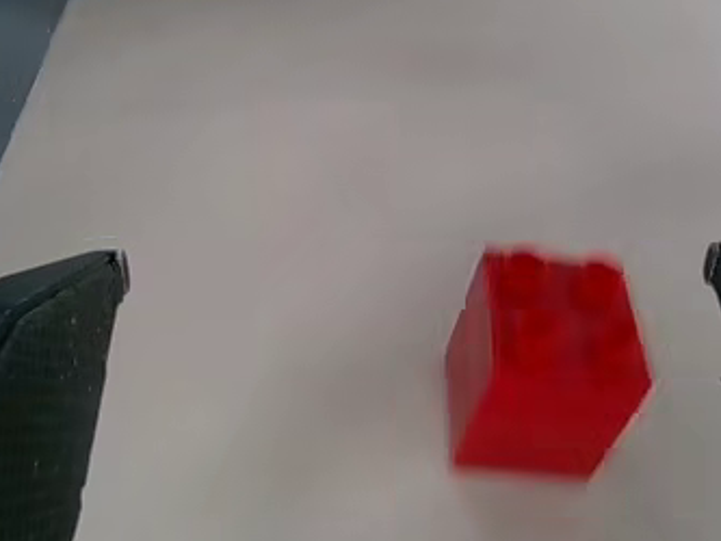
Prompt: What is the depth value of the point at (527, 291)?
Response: Roughly 172 mm.

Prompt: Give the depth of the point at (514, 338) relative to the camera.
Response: Roughly 166 mm.

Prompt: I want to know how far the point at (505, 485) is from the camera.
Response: Roughly 191 mm.

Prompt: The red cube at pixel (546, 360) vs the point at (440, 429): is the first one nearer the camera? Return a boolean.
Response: True

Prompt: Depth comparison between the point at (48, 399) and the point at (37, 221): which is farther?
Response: The point at (37, 221).

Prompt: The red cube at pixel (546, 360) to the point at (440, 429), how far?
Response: Roughly 44 mm.

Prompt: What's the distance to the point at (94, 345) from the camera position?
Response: Roughly 94 mm.

